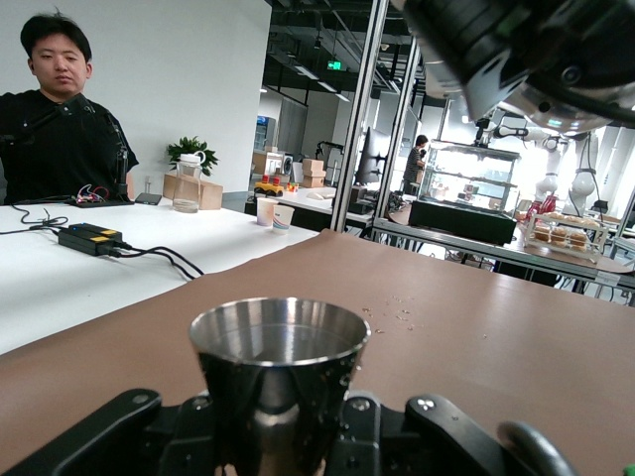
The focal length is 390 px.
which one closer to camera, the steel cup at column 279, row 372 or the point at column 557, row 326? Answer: the steel cup at column 279, row 372
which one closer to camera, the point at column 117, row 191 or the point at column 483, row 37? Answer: the point at column 483, row 37
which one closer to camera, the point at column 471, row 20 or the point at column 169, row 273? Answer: the point at column 471, row 20
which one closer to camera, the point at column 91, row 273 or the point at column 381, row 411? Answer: the point at column 381, row 411
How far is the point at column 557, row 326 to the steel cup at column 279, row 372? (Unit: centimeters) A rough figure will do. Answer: 89 cm
